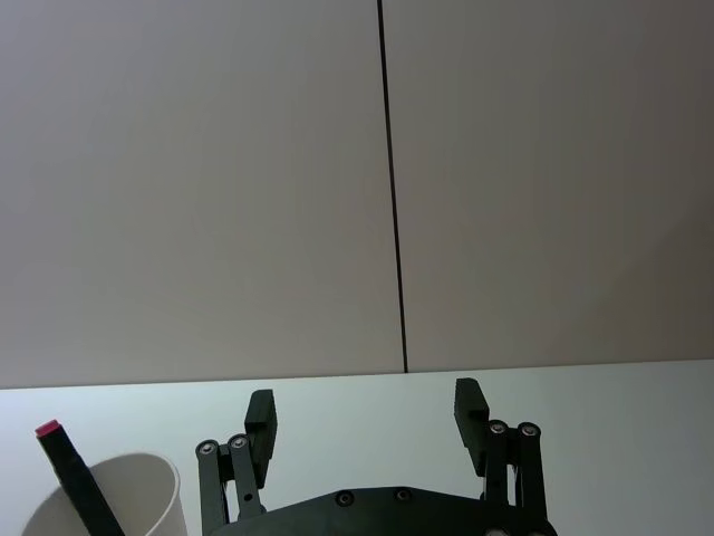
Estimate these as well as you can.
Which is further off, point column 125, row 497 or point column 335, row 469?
Point column 335, row 469
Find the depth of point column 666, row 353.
50.5 centimeters
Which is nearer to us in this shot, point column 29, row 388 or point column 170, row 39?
Point column 170, row 39
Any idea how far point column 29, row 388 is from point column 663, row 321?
81.6 centimeters
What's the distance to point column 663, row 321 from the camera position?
48.8 centimeters
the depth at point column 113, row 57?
42.7 centimeters
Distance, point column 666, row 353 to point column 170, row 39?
63.1 centimeters
